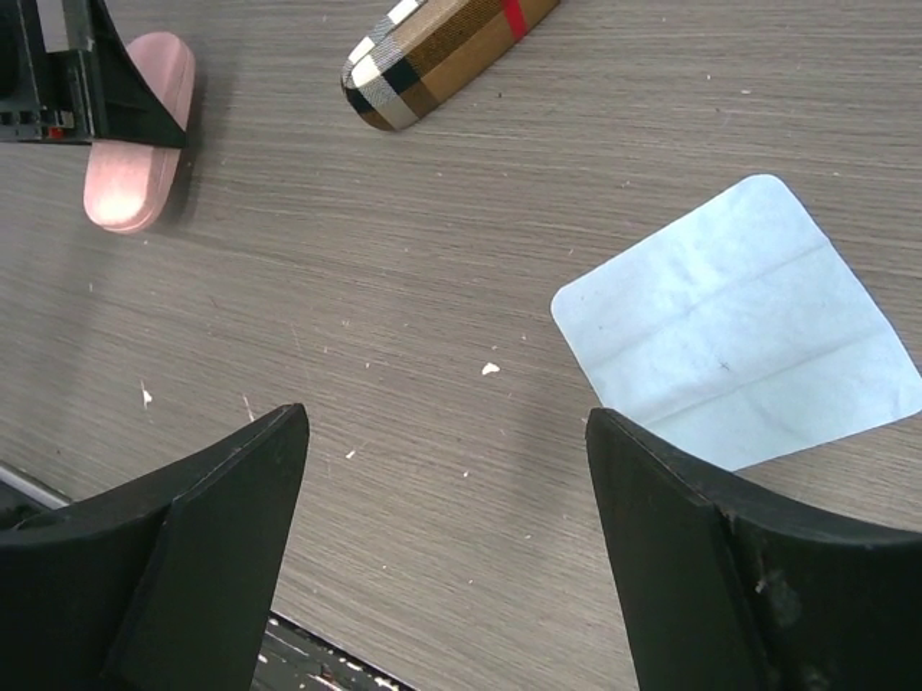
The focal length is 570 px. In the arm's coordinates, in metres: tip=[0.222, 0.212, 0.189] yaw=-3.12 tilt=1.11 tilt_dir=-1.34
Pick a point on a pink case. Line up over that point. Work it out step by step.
Pink case: pixel (130, 176)
Where the gripper would land: (573, 440)
Error right in the image: about -0.297 m
Error up in the image: about 0.188 m
Image right, in the arm's axes = (cos(yaw), sin(yaw)) = (cos(-3.12), sin(-3.12)) = (-1.000, -0.022)
Image up, in the arm's axes = (-sin(yaw), cos(yaw)) = (0.022, -1.000)
Move = error right * image right + error up * image up = -0.297 * (-1.000, -0.022) + 0.188 * (0.022, -1.000) = (0.301, -0.181) m
Target = tip + move = (0.222, 0.212) + (0.301, -0.181) = (0.523, 0.031) m
Distance to move = sqrt(0.301^2 + (-0.181)^2) = 0.351 m
Lined up before the move (within 0.02 m)? 0.351 >= 0.02, so no
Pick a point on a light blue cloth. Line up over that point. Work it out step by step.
Light blue cloth: pixel (731, 334)
Where the gripper would land: (573, 440)
Error right in the image: about 0.082 m
Error up in the image: about 0.052 m
Image right, in the arm's axes = (cos(yaw), sin(yaw)) = (cos(-3.12), sin(-3.12)) = (-1.000, -0.022)
Image up, in the arm's axes = (-sin(yaw), cos(yaw)) = (0.022, -1.000)
Move = error right * image right + error up * image up = 0.082 * (-1.000, -0.022) + 0.052 * (0.022, -1.000) = (-0.081, -0.054) m
Target = tip + move = (0.222, 0.212) + (-0.081, -0.054) = (0.141, 0.158) m
Distance to move = sqrt((-0.081)^2 + (-0.054)^2) = 0.097 m
Lined up before the move (within 0.02 m)? 0.097 >= 0.02, so no
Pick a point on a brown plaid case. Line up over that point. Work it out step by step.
Brown plaid case: pixel (430, 46)
Where the gripper would land: (573, 440)
Error right in the image: about -0.061 m
Error up in the image: about 0.219 m
Image right, in the arm's axes = (cos(yaw), sin(yaw)) = (cos(-3.12), sin(-3.12)) = (-1.000, -0.022)
Image up, in the arm's axes = (-sin(yaw), cos(yaw)) = (0.022, -1.000)
Move = error right * image right + error up * image up = -0.061 * (-1.000, -0.022) + 0.219 * (0.022, -1.000) = (0.066, -0.218) m
Target = tip + move = (0.222, 0.212) + (0.066, -0.218) = (0.288, -0.006) m
Distance to move = sqrt(0.066^2 + (-0.218)^2) = 0.228 m
Lined up before the move (within 0.02 m)? 0.228 >= 0.02, so no
